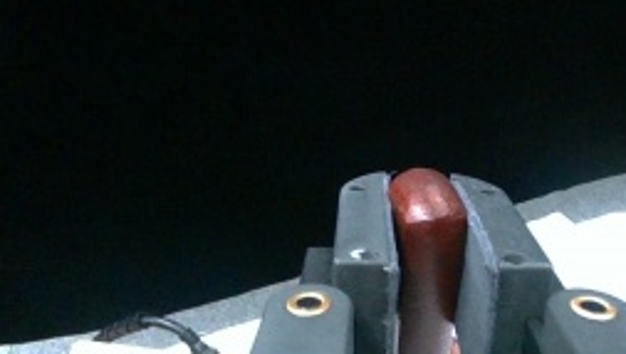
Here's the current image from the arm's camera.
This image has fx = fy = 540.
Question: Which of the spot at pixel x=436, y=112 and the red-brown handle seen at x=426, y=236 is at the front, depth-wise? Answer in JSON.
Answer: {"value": "red-brown handle seen at x=426, y=236"}

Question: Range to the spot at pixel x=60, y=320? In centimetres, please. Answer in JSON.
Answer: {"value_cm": 119.4}

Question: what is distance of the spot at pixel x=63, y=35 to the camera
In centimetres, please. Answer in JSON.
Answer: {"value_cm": 93.3}

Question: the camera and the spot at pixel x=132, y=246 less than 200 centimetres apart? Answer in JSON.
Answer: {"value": true}

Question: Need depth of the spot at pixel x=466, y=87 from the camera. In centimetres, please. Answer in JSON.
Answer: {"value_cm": 114.6}

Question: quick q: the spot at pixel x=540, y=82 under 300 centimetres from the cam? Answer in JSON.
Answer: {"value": true}

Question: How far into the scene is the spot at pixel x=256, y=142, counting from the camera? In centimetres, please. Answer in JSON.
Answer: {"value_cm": 109.0}

